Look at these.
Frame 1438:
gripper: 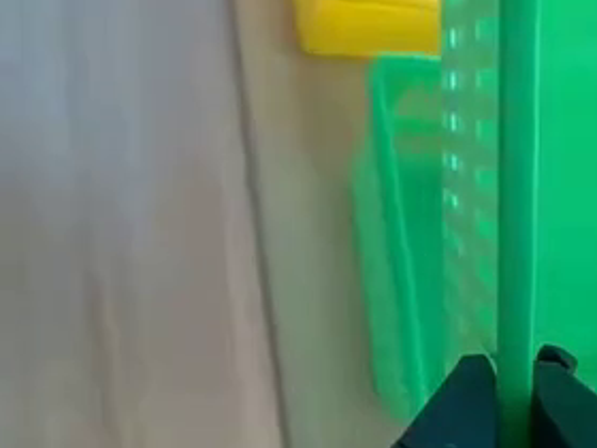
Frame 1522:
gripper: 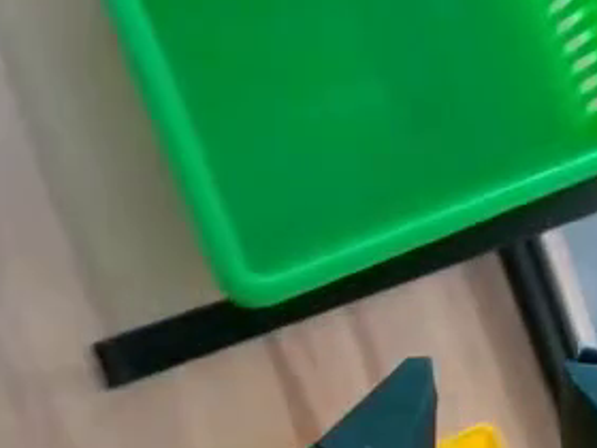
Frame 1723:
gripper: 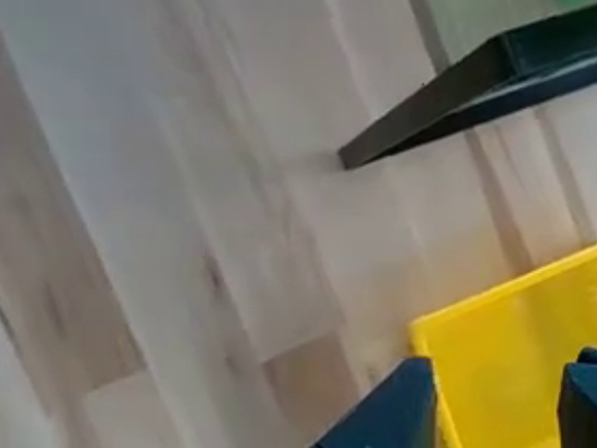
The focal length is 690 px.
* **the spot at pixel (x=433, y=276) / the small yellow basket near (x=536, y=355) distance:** 7.2 cm
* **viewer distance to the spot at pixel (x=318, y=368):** 32.9 cm
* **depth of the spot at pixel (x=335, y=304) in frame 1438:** 23.4 cm
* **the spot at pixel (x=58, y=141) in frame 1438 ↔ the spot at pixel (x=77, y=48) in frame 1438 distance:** 5.4 cm
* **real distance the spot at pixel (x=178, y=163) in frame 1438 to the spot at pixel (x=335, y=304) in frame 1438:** 18.4 cm
